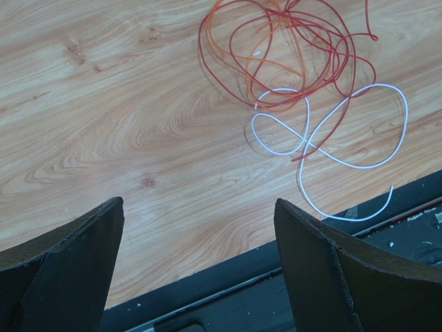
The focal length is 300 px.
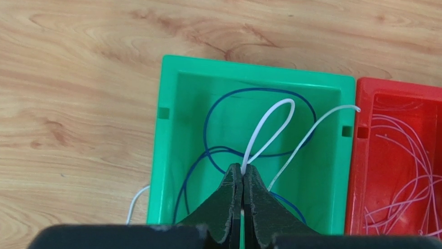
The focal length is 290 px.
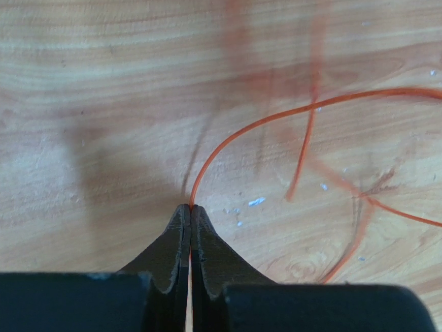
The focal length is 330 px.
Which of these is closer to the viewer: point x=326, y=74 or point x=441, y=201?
point x=326, y=74
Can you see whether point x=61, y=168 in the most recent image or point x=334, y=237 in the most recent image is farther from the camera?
point x=334, y=237 in the most recent image
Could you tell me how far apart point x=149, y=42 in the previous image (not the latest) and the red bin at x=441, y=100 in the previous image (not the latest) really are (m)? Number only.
0.225
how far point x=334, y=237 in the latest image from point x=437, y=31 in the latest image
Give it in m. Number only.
0.118
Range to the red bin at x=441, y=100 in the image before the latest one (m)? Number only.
0.175
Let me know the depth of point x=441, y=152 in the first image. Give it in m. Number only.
0.386
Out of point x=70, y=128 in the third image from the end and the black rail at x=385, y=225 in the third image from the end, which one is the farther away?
black rail at x=385, y=225 in the third image from the end
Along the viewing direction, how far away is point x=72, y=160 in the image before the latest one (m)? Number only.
0.256
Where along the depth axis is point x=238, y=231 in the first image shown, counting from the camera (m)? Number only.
0.348
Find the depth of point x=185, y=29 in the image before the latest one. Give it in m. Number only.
0.261
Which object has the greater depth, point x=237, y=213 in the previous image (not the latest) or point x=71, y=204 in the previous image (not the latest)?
point x=71, y=204 in the previous image (not the latest)
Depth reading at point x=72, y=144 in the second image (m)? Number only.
0.257
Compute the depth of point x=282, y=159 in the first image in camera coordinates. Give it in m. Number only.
0.358
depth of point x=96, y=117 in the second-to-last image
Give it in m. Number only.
0.258
